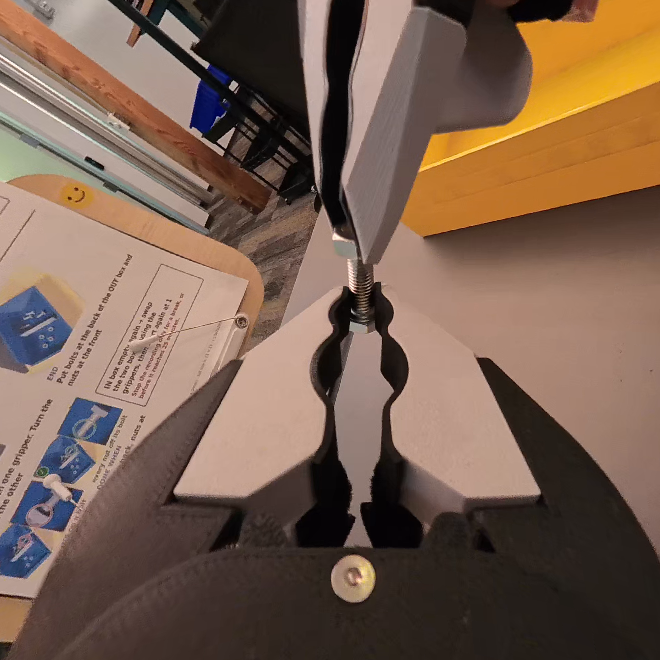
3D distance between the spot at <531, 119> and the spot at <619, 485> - 0.366 m
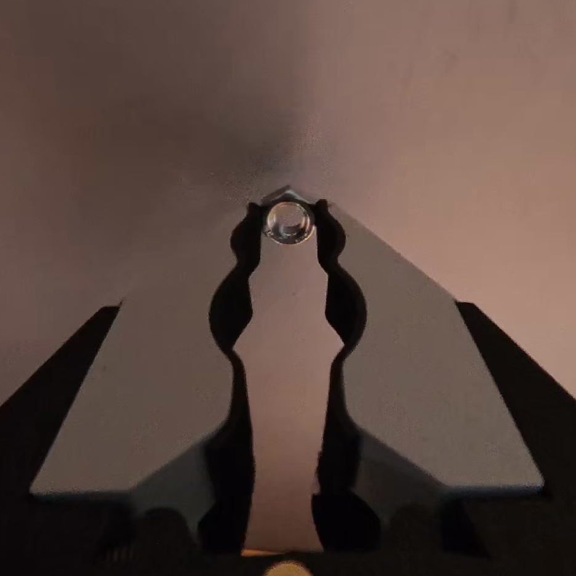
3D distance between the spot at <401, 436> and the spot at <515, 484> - 0.015 m
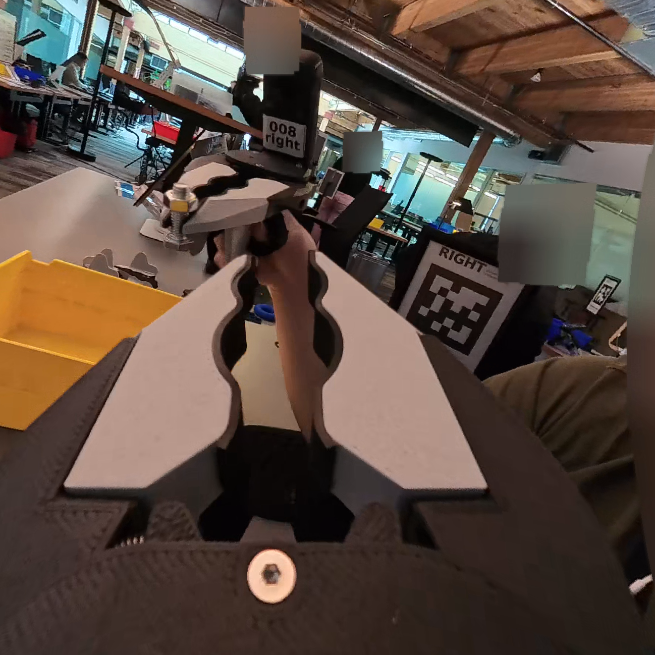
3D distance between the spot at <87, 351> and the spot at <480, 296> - 0.732 m
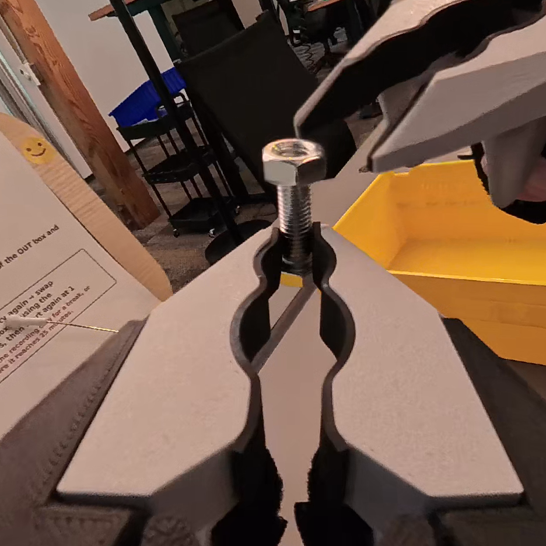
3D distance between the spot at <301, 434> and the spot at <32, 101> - 4.885 m
